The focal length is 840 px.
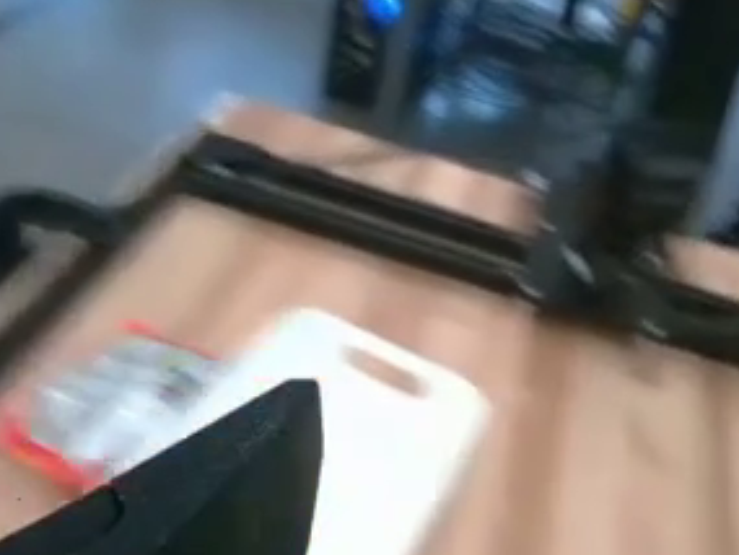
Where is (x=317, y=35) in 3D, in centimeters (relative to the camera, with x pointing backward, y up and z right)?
(-318.2, 90.7, -18.3)

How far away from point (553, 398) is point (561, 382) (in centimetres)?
2.0

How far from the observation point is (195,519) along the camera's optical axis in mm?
71

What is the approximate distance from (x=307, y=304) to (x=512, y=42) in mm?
2505

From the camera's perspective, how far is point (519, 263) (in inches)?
28.76

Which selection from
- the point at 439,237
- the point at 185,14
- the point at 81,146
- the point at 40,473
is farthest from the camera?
the point at 185,14

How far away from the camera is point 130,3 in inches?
121.65

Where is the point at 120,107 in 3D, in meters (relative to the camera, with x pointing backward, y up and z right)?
(-2.535, 0.492, -0.707)

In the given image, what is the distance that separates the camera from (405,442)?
0.501m

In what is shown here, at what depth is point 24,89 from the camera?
2520mm

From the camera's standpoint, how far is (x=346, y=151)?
33.31 inches

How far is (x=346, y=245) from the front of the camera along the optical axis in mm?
730

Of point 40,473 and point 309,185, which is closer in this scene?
point 40,473

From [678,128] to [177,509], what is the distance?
1.933ft

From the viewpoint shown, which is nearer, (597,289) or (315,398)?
(315,398)

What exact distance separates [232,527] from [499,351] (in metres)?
0.589

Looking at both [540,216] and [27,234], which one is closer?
[27,234]

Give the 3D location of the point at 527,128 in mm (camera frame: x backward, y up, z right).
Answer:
(-2525, 456, 488)

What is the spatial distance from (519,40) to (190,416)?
8.997 feet

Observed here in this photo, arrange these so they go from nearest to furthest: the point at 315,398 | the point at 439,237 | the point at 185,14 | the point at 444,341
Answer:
the point at 315,398 → the point at 444,341 → the point at 439,237 → the point at 185,14

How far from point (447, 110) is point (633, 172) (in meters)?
1.992

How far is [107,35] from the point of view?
113.27 inches

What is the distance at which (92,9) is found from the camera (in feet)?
9.896
